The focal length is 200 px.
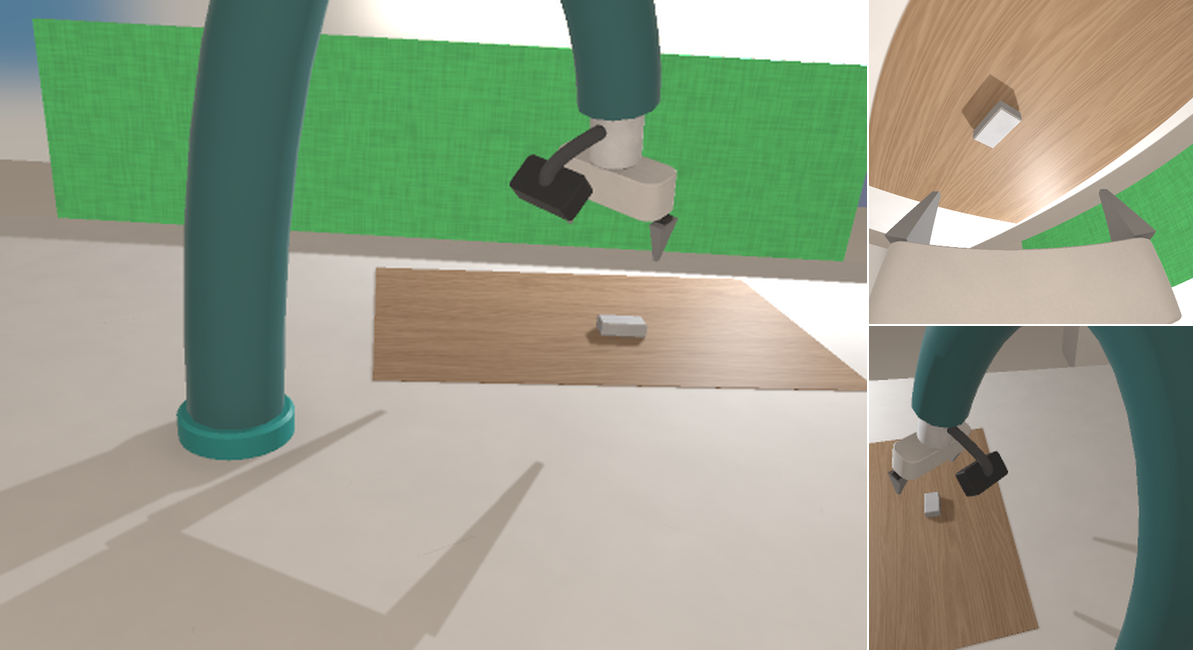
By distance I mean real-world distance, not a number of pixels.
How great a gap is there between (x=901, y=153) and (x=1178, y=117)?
0.399 m

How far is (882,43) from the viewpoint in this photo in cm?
10.9

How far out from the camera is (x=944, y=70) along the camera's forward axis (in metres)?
0.146

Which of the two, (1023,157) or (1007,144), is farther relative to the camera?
(1023,157)

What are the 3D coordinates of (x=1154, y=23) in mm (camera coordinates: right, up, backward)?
(123, 134, -131)

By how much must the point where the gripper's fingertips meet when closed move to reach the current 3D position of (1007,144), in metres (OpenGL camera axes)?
(-0.022, 0.041, -0.110)

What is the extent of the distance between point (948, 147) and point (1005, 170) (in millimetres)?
86

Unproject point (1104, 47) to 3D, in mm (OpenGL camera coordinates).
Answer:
(70, 106, -152)

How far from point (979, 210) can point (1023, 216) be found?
0.100 m

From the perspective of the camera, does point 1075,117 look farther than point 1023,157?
No

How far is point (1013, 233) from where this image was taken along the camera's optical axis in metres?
0.486

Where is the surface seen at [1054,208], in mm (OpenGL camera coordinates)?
(49, -98, -400)

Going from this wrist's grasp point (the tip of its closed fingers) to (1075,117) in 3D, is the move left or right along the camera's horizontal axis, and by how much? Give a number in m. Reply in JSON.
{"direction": "right", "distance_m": 0.058}

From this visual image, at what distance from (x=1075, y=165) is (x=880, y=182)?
1.008ft

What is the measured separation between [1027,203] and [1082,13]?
310mm

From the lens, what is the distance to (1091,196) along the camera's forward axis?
0.388 meters

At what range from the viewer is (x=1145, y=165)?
33.1 cm

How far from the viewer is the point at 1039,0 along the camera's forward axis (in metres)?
0.114

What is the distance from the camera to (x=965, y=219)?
37.9 centimetres

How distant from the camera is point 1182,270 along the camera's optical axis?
349 millimetres

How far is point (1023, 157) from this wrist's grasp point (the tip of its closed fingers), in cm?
13.5

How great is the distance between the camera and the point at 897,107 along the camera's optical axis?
0.160m

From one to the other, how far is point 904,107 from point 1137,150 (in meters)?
0.328
